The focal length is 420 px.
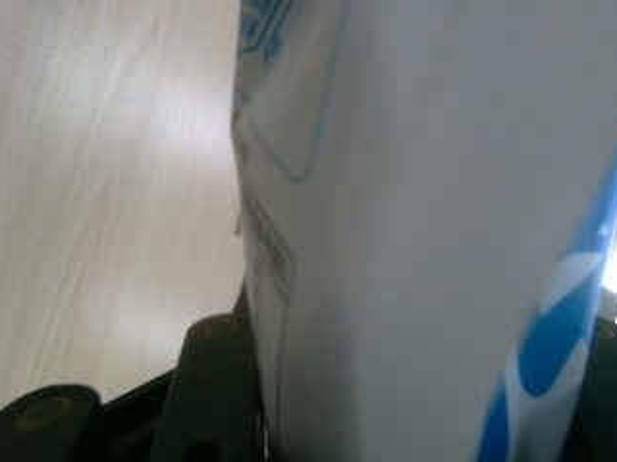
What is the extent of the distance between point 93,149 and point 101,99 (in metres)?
0.022

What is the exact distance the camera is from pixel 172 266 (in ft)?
1.052

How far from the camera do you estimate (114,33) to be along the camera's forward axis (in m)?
0.186

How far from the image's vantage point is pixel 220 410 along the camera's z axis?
0.063 m

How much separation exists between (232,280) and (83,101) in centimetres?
33.3

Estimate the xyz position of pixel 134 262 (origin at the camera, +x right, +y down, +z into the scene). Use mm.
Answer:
(-106, 19, 264)

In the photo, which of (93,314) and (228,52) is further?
(228,52)

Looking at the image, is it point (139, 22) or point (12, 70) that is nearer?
point (12, 70)

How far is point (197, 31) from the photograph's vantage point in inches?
9.97

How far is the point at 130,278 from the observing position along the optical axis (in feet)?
0.867

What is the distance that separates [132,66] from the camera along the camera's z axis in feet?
0.669

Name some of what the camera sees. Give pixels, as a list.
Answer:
- pouch (436,220)

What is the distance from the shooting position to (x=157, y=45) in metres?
0.218

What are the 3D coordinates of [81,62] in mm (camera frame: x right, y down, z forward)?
(-89, -67, 173)

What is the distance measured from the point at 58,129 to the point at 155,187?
89 millimetres

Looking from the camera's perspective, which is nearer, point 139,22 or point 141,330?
point 139,22

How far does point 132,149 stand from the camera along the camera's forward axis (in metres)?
0.224

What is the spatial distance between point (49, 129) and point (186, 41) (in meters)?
0.107
